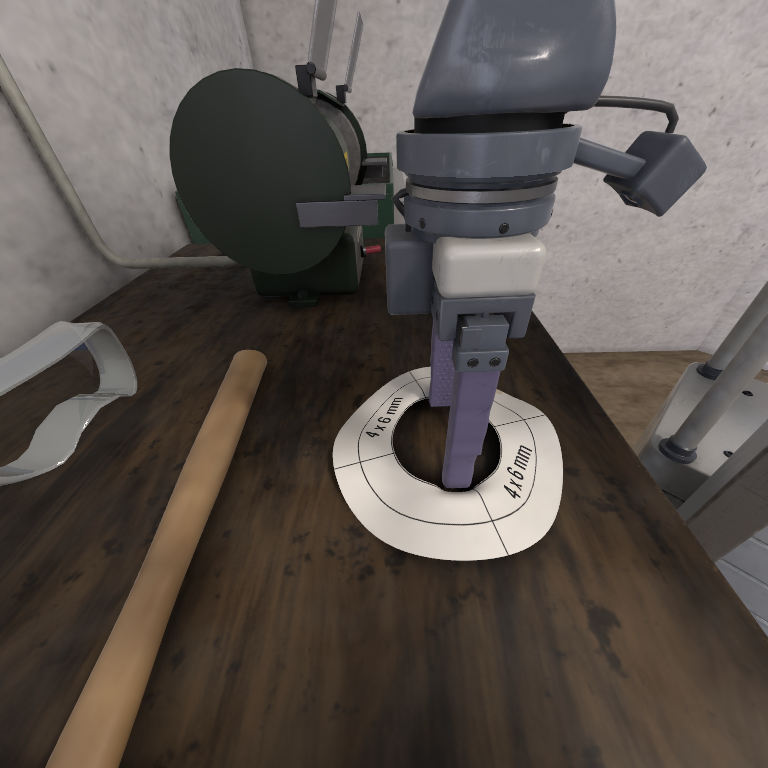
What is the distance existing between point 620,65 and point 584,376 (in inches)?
47.78

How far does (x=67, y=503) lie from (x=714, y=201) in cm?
214.2

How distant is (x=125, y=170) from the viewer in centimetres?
57.9

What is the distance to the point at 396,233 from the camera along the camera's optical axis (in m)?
0.152

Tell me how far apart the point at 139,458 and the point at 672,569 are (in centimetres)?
36.5

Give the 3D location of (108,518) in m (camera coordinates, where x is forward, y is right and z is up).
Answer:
(0.221, -0.184, -0.090)

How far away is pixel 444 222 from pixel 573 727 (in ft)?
0.708

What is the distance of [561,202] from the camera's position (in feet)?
4.551

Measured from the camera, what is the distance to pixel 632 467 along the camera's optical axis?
0.238 meters

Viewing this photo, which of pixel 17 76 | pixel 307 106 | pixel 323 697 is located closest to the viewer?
pixel 323 697

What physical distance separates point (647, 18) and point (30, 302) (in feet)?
5.863

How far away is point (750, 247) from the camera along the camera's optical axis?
4.899 feet

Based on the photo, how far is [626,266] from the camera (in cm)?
155.4

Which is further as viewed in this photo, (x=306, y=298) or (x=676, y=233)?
(x=676, y=233)

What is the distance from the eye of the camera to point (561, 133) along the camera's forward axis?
0.354 feet

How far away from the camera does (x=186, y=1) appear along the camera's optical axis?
764mm

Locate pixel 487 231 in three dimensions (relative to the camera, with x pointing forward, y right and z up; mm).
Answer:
(125, 39, 58)

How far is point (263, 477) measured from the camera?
0.242 m

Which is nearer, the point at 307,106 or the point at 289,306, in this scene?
the point at 307,106

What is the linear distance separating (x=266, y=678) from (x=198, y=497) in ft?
0.343

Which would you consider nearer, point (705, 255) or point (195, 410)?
point (195, 410)

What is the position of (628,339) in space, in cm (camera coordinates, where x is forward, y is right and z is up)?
(180.6, 133.6, 24.3)

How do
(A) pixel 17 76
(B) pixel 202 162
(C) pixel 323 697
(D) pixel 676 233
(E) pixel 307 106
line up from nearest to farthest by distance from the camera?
1. (C) pixel 323 697
2. (E) pixel 307 106
3. (B) pixel 202 162
4. (A) pixel 17 76
5. (D) pixel 676 233
